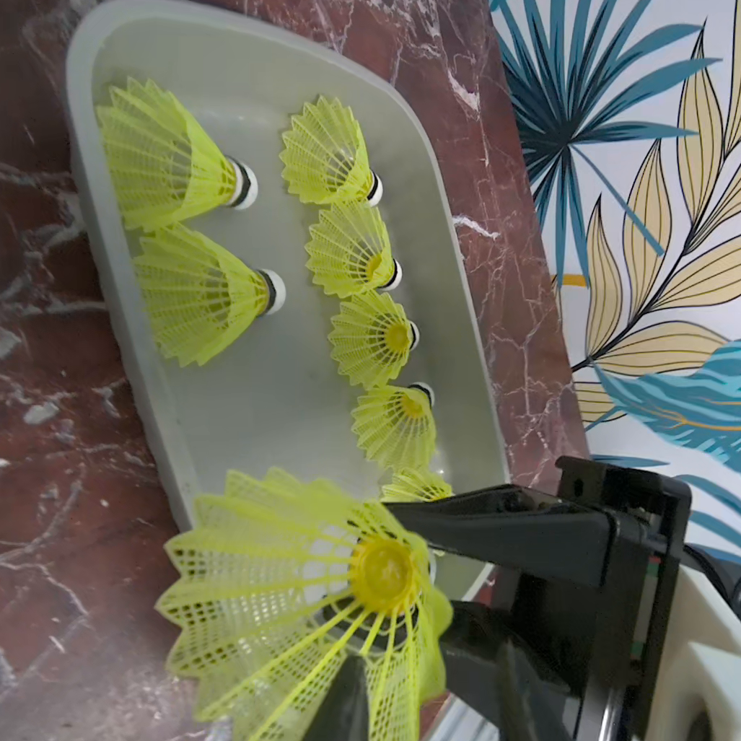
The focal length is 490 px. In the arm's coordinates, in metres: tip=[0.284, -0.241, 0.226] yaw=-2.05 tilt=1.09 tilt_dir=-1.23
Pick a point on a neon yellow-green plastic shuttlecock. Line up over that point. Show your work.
Neon yellow-green plastic shuttlecock: at (301, 586)
Going straight down, the gripper lands at: (64, 591)
Error right in the image ≈ 0.004 m
Error up in the image ≈ 0.012 m
Image right, in the arm's axes = (cos(yaw), sin(yaw)) = (cos(-2.05), sin(-2.05)) = (-0.461, -0.887)
Image up, in the arm's axes = (-sin(yaw), cos(yaw)) = (0.887, -0.461)
Move = error right × image right + error up × image up = 0.004 × (-0.461, -0.887) + 0.012 × (0.887, -0.461) = (0.009, -0.009) m
New position = tip + move = (0.284, -0.241) + (0.009, -0.009) = (0.293, -0.250) m
Length of the move = √(0.009² + (-0.009)²) = 0.013 m
Lined up before moving (within 0.02 m)? 0.013 < 0.02, so yes
